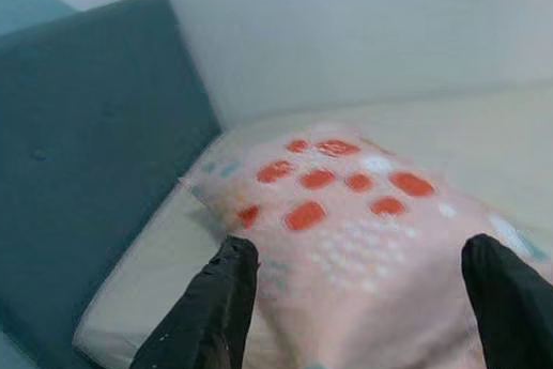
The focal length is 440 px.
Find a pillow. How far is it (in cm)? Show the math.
Pixel: (359, 234)
Edges: (267, 313), (470, 198)
Span in the image = sqrt((470 - 267)**2 + (313 - 198)**2) = 233 px
True span ~ 32.0 cm
Depth = focal length * true span / span in the image = 440 * 32.0 / 233 = 60.4 cm
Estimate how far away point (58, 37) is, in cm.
91.4
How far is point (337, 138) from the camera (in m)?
0.81
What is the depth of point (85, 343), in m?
0.85
